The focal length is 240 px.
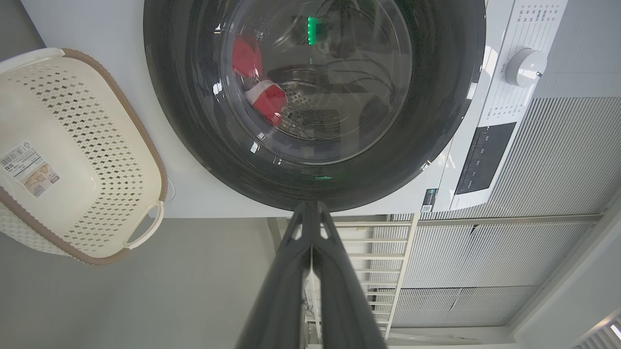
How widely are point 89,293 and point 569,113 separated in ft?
7.117

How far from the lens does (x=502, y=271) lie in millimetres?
2157

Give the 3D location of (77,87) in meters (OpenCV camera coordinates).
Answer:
(-0.386, -0.165, 0.363)

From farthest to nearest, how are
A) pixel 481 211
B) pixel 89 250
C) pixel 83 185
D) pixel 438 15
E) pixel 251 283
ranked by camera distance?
pixel 481 211 → pixel 251 283 → pixel 83 185 → pixel 89 250 → pixel 438 15

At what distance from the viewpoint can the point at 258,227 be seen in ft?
4.935

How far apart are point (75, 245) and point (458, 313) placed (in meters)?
3.446

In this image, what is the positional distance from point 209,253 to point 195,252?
10.1cm

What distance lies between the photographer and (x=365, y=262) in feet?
6.434

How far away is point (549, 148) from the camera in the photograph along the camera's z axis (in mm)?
1399

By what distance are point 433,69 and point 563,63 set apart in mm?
1421

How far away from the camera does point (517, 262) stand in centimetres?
207.1

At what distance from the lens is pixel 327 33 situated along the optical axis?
40.5 cm

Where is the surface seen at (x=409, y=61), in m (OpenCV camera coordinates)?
(0.148, -0.192, 0.354)

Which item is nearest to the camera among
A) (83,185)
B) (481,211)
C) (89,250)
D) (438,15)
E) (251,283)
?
(438,15)

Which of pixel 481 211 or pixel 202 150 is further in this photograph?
pixel 481 211

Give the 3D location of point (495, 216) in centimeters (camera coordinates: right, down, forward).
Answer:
(139.5, 22.9, 176.0)

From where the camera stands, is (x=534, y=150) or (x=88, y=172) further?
(x=534, y=150)

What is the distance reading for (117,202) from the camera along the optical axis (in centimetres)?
46.3

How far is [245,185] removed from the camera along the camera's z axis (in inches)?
17.66

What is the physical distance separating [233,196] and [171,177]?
0.137 m

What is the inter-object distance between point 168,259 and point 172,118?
493 mm

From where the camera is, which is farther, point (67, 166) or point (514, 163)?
point (514, 163)

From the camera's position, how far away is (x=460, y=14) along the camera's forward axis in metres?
0.279
